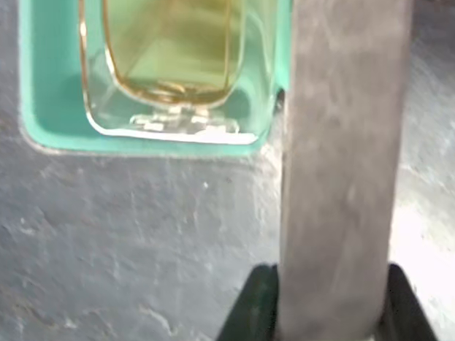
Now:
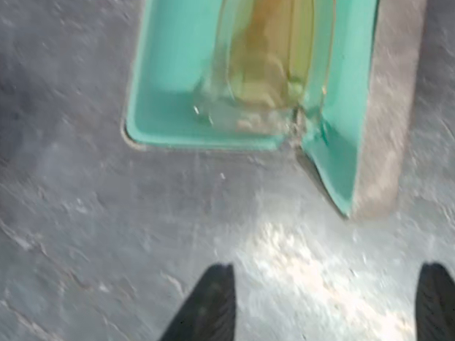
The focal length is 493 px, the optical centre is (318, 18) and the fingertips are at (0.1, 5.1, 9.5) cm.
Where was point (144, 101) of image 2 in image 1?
[49, 92]
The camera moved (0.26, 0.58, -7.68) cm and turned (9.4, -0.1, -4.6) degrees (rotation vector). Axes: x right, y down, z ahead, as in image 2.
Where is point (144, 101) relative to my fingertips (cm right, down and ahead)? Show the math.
Match in image 1: (49, 92)
Lens distortion: small
Without the rotation = (49, 92) rotated by (-9.4, 0.1, 4.6) degrees = (32, 154)
Parallax in x = 32 − 144 = -112 px
Pixels from centre = 32 − 318 = -286 px
Depth = (focal length × move right − pixels from centre × move ahead) ÷ parallax = (493 × 0.26 − (-286) × (-7.68)) ÷ (-112) = (128.18 − 2196.48) ÷ (-112) = -2068.3 ÷ (-112) = 18.5 cm
Right of the camera ≈ -6.5 cm
Down from the camera ≈ 2.9 cm
Offset = (right, down, depth) − fingertips = (-6.5, 2.9, 18.5) − (0.1, 5.1, 9.5) = (-6.6, -2.2, 9.0) cm
Is that point where the fingertips would close? no
